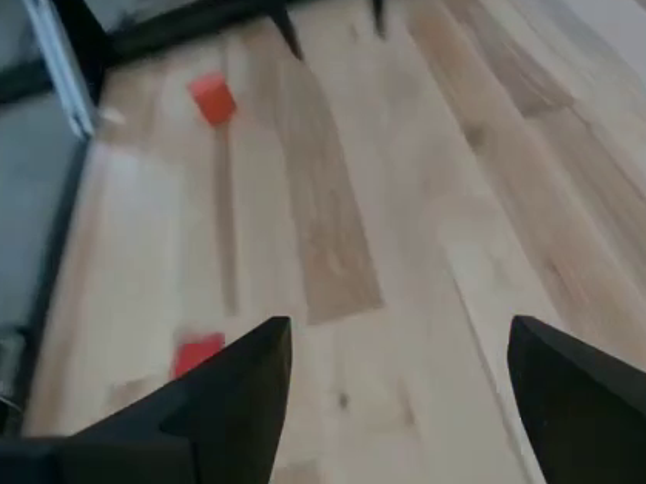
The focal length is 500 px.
the point at (620, 427) depth estimate (cm) = 6.5
the point at (543, 56) depth estimate (cm) = 38.4
the point at (497, 329) depth estimate (cm) = 26.0
the point at (594, 261) depth estimate (cm) = 26.7
